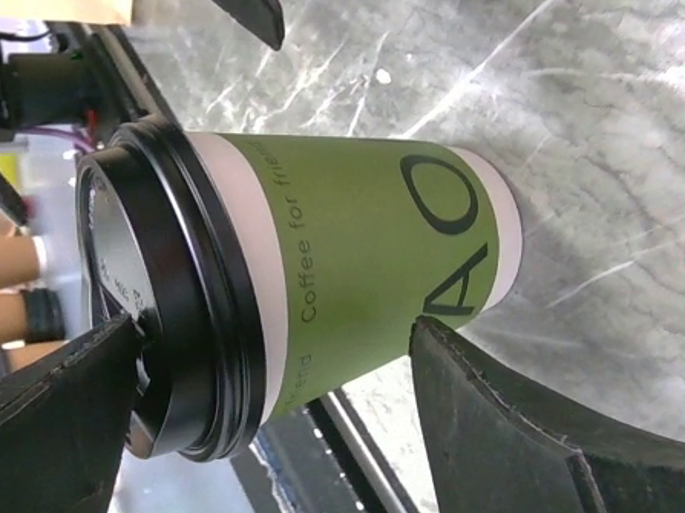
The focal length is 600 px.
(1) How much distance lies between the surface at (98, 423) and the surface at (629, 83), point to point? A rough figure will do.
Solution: 153 mm
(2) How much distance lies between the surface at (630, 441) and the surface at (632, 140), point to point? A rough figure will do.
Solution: 111 mm
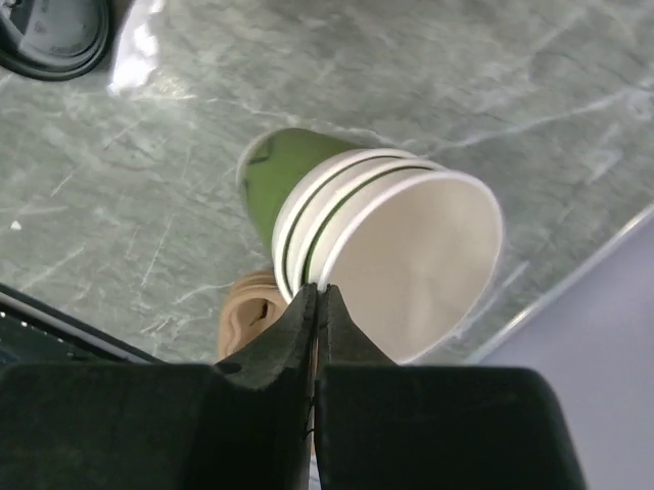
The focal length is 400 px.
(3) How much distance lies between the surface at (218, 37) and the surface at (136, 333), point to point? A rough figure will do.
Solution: 295 mm
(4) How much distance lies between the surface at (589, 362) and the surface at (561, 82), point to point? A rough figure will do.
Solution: 242 mm
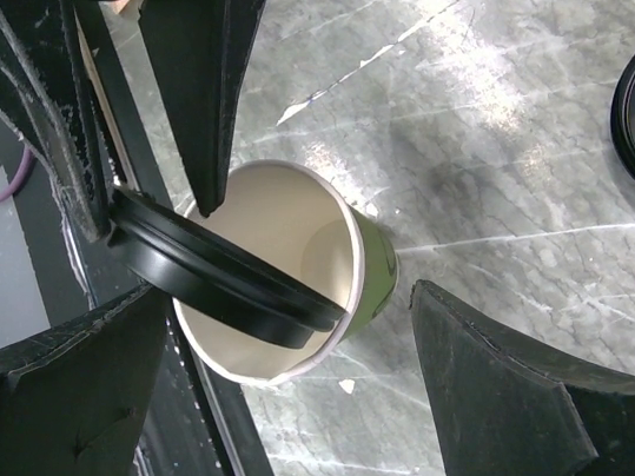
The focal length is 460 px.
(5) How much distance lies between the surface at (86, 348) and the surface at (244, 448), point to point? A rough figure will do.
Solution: 246 mm
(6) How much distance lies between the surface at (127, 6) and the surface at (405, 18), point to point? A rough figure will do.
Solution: 241 mm
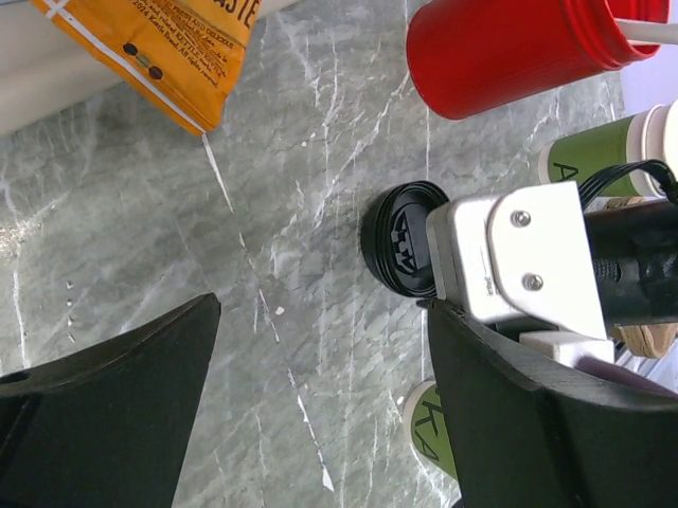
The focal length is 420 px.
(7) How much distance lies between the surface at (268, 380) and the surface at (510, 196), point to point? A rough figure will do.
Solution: 218 mm
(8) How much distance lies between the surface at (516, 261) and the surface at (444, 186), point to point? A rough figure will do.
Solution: 268 mm
